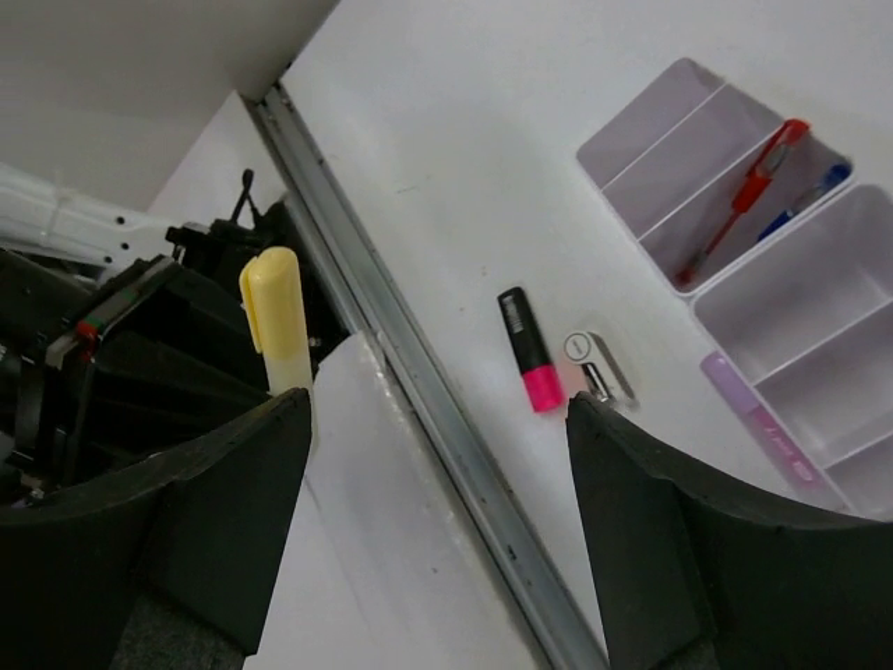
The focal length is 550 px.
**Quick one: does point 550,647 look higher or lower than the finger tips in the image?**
lower

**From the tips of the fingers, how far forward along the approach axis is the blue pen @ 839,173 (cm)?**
13.3 centimeters

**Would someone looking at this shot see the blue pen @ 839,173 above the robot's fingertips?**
yes

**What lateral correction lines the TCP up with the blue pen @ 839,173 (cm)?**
right by 17.8 centimeters

